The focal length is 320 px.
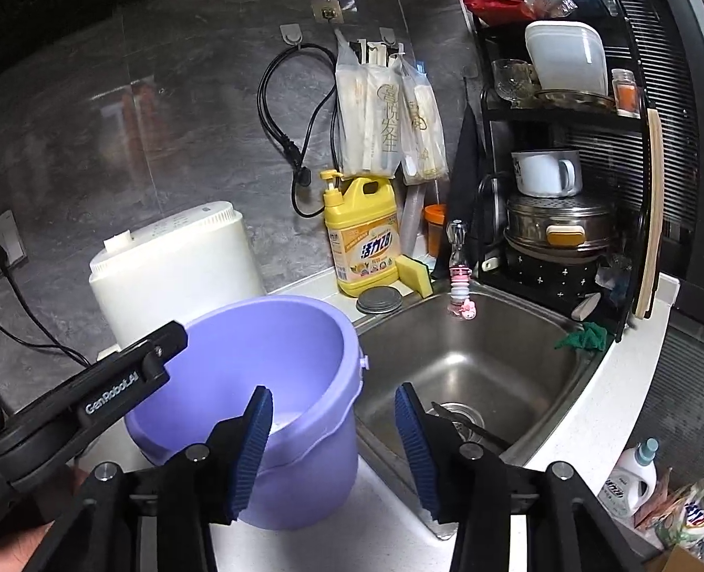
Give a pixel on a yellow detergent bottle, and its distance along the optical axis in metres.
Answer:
[364,242], 0.592 metres

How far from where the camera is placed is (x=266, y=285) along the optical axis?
0.60m

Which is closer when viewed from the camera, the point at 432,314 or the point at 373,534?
the point at 373,534

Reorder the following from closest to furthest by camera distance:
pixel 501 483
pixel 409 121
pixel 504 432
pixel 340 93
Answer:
pixel 501 483 → pixel 504 432 → pixel 340 93 → pixel 409 121

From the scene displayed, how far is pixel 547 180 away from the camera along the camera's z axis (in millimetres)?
478

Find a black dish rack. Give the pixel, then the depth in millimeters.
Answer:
(567, 115), 376 millimeters

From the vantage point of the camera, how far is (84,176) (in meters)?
0.36

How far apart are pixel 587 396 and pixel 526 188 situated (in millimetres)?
383

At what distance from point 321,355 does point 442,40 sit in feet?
2.25

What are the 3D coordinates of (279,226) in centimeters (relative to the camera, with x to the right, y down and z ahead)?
(-13.3, -11.1, 58.2)

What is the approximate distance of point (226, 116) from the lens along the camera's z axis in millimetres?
465

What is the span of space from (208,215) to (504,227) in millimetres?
553

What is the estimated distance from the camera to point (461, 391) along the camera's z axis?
0.58 m

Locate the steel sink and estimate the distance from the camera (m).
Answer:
[479,363], 0.606 m

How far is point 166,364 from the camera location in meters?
0.26

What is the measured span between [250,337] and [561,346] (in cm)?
44.2

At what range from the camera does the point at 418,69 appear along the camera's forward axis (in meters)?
0.55

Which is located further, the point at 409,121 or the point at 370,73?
the point at 409,121

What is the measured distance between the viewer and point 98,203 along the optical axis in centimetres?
38.8

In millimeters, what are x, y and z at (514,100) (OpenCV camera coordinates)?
(296, -338, 460)
